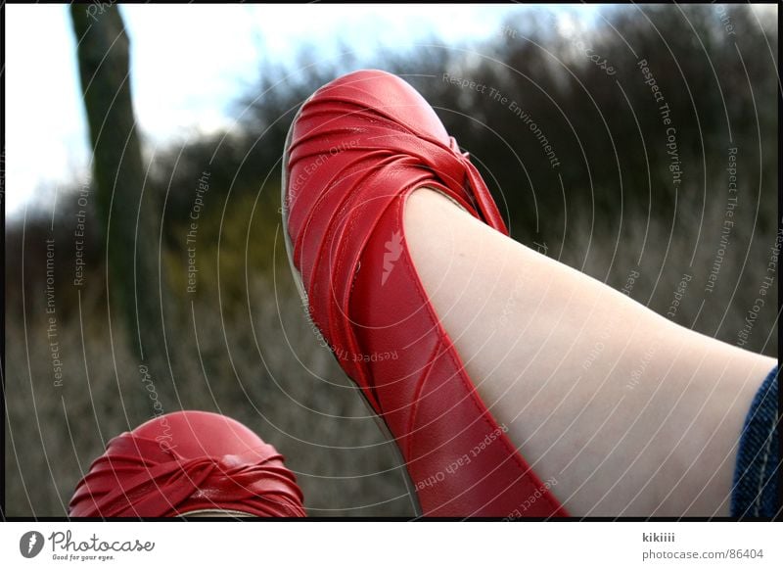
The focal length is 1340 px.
* **camera depth of the red shoe @ (x=389, y=294) (inches):** 20.8
* **width (the red shoe @ (x=389, y=294)) (inches):** 3.3
